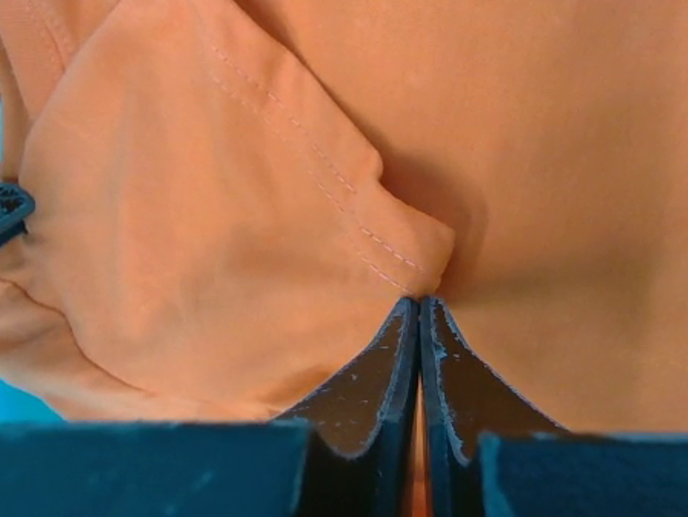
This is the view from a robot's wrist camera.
- Find: distance between gripper tips and the orange shirt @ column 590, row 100.
1: 6.4 cm
2: 3.0 cm
3: 1.4 cm
4: 0.7 cm
- 1
